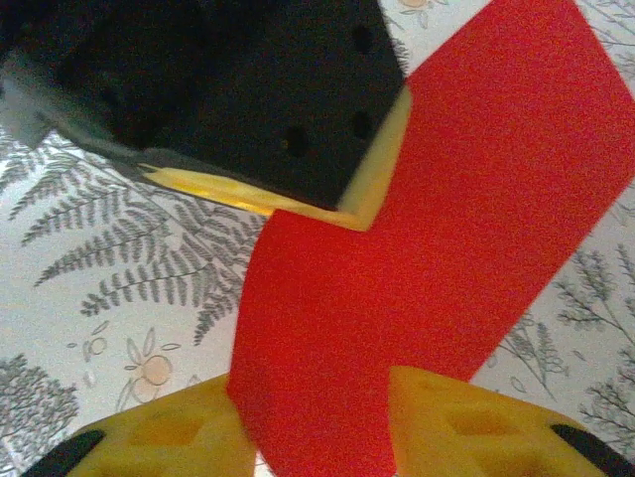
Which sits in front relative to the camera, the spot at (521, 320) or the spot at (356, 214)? spot at (356, 214)
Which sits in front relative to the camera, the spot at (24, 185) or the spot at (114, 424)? spot at (114, 424)
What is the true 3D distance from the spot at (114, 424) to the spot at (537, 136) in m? 0.163
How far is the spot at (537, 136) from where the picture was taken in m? 0.150
